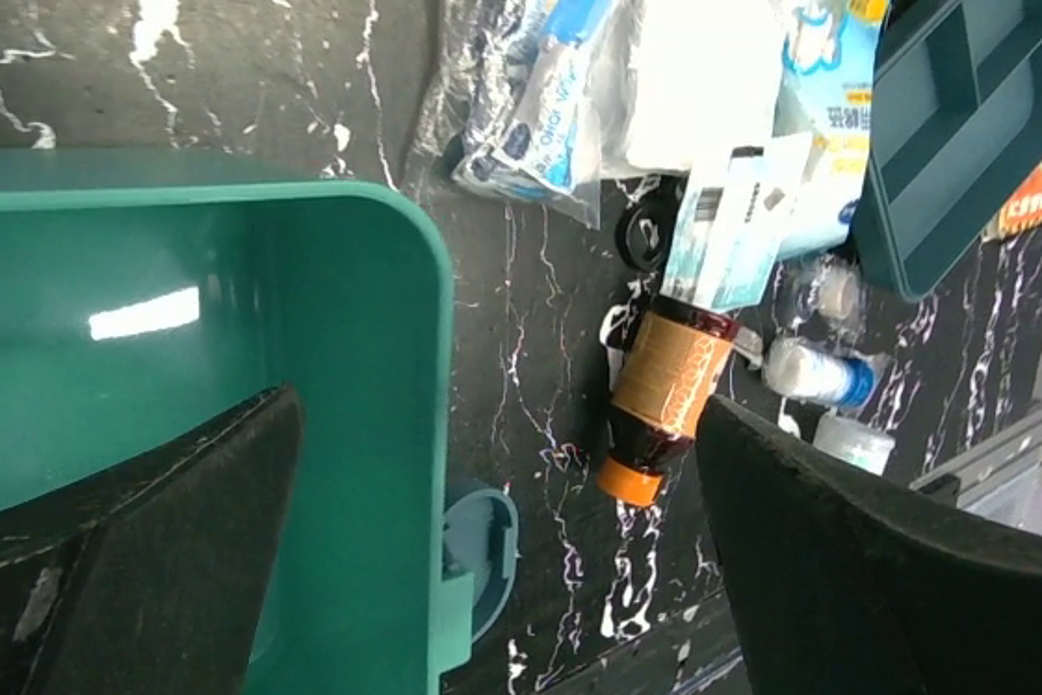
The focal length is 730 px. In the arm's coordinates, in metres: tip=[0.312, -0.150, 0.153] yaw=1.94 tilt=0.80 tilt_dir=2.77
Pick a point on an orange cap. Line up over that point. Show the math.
Orange cap: pixel (625, 484)
Where the gripper would land: (303, 284)
Error right in the picture: about 0.143 m
Error up in the picture: about -0.119 m
Picture right, in the arm's axes = (cos(yaw), sin(yaw)) = (cos(1.94), sin(1.94)) = (-0.361, 0.933)
Picture up, in the arm's axes = (-sin(yaw), cos(yaw)) = (-0.933, -0.361)
Move = error right * picture right + error up * picture up = 0.143 * (-0.361, 0.933) + (-0.119) * (-0.933, -0.361) = (0.059, 0.176) m
Goal = tip + move = (0.312, -0.150) + (0.059, 0.176) = (0.371, 0.026) m
Length of the move = sqrt(0.059^2 + 0.176^2) = 0.186 m
Lined up before moving (within 0.02 m)? 0.186 >= 0.02, so no
